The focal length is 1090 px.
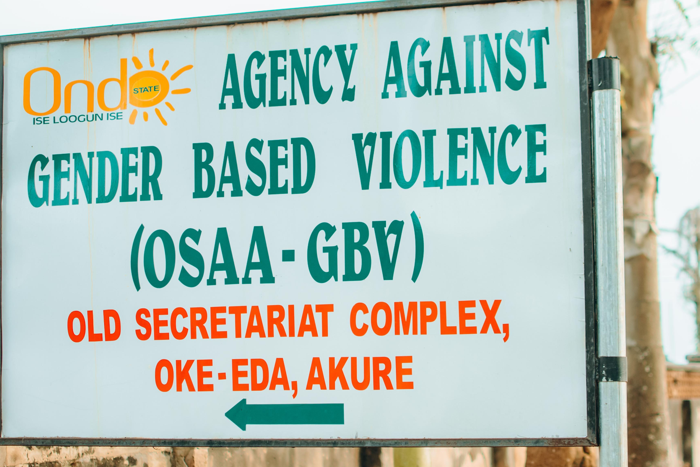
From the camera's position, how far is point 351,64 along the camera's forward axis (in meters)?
3.75

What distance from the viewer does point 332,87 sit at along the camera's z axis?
3766 millimetres

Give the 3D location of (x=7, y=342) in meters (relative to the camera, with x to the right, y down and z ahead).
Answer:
(-1.23, 0.39, 3.94)

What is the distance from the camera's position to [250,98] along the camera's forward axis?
382 cm

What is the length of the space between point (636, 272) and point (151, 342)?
6.16 m

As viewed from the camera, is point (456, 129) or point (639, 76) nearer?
point (456, 129)

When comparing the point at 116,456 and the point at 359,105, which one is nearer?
the point at 359,105

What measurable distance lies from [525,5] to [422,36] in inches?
14.2

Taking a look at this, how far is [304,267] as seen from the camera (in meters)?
3.72

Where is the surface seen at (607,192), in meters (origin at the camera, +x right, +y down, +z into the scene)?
(0.82, -0.13, 3.45)

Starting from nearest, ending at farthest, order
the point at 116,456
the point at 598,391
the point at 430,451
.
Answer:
the point at 598,391 < the point at 116,456 < the point at 430,451

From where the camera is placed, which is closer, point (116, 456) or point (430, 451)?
point (116, 456)

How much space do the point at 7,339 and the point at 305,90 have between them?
140 centimetres

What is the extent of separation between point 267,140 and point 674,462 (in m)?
13.5

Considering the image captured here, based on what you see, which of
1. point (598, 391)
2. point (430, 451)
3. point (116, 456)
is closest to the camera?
point (598, 391)

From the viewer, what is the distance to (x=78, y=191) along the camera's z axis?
3906 mm

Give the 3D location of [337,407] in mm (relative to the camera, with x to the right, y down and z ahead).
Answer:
(-42, 577, 3651)

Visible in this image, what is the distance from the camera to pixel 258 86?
12.6 ft

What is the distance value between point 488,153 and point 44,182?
5.23 feet

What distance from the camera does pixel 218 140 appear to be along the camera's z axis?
3.83 metres

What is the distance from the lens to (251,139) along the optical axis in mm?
3818

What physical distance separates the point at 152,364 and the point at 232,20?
1.24 metres

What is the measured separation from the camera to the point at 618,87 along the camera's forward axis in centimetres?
354
